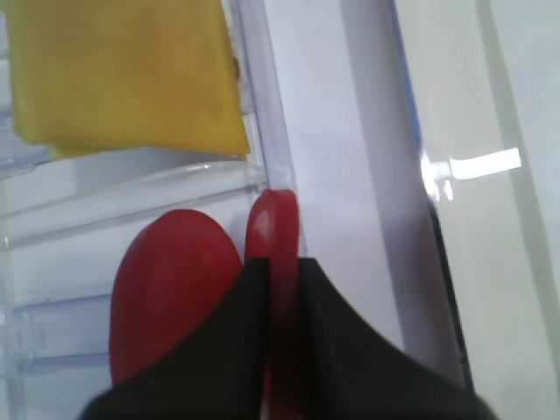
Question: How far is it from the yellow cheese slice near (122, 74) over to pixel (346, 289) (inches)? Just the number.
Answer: 4.5

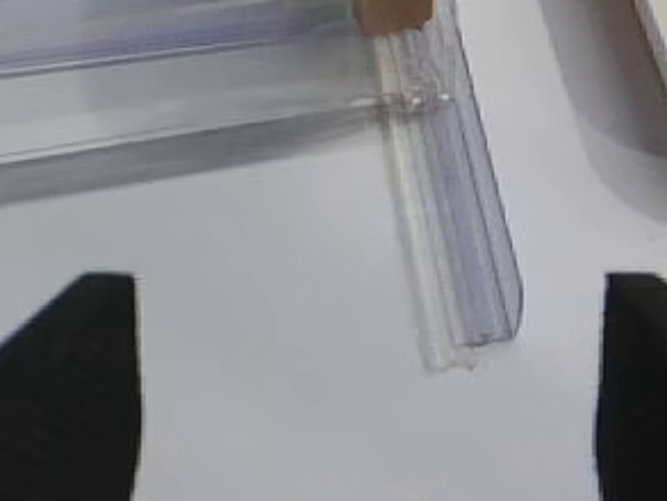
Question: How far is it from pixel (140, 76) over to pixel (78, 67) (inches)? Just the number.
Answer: 0.8

